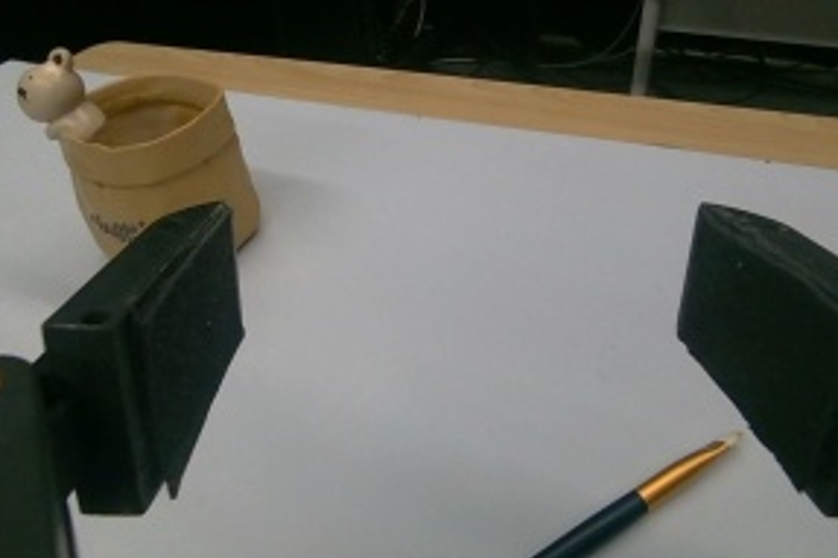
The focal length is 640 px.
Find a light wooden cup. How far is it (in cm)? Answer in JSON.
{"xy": [156, 165], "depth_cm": 25.9}
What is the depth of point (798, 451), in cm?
7.7
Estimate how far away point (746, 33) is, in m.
1.45
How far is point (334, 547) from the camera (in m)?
0.20
